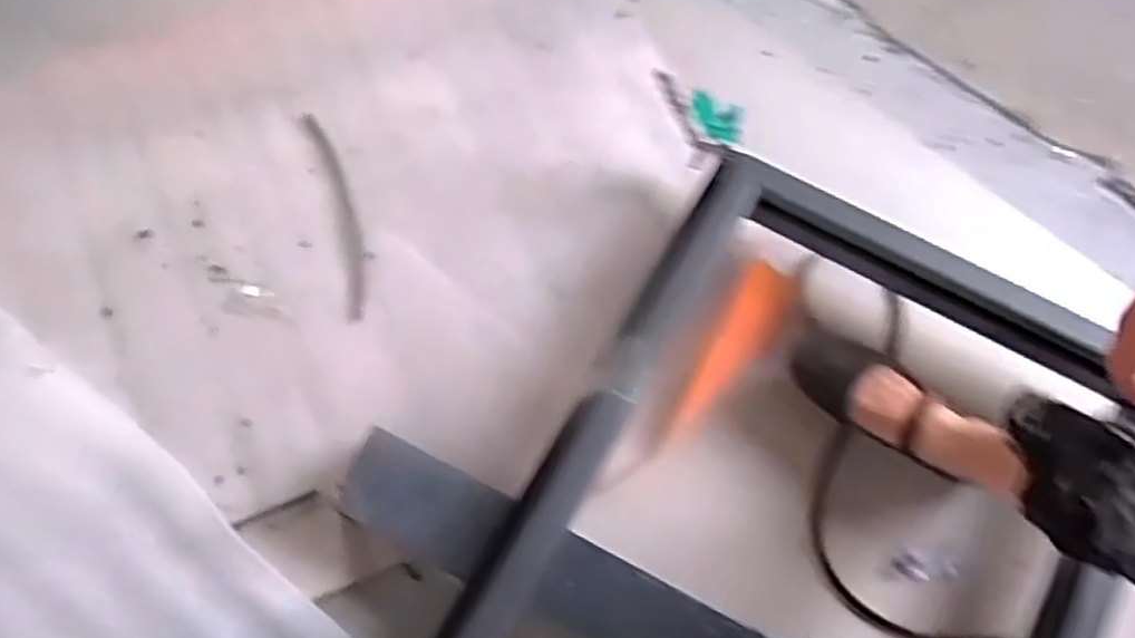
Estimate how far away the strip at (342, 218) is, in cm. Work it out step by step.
Edge pixels: (310, 113), (362, 319)
True size ≈ 28.1 cm
Size in the image = sqrt((362 - 310)^2 + (319 - 113)^2) = 212 px
Focal length ≈ 870 px
Distance from the camera = focal length * true size / size in the image = 870 * 28.1 / 212 = 115.3 cm
